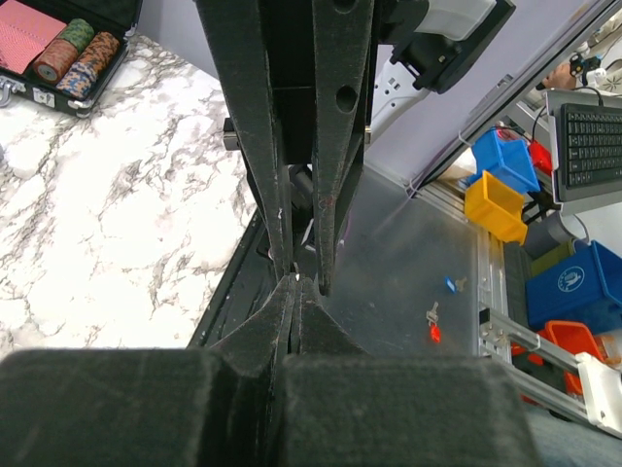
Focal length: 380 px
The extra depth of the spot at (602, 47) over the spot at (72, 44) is 630 mm.
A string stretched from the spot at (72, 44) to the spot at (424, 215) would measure 774 mm.
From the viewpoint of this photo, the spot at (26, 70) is 586 mm away.
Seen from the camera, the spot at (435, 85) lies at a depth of 474 mm.
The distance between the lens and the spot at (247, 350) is 79 mm.
